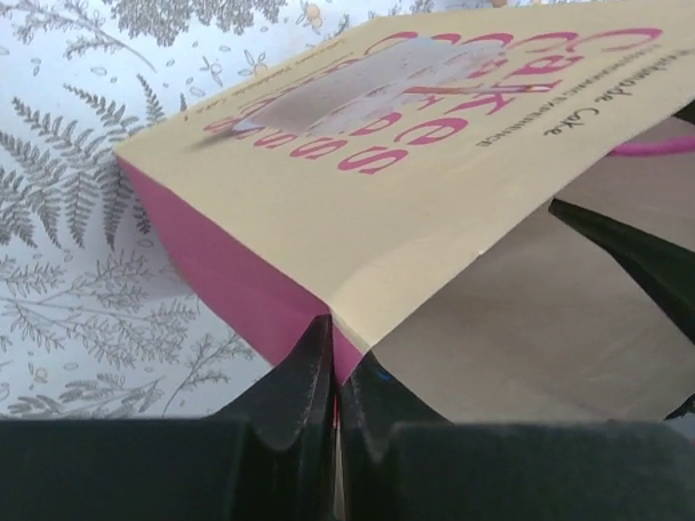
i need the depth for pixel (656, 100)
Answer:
approximately 152 millimeters
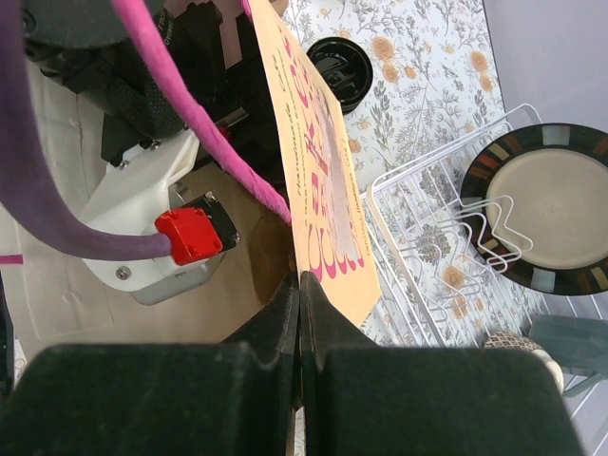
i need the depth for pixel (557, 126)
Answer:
approximately 414 millimeters
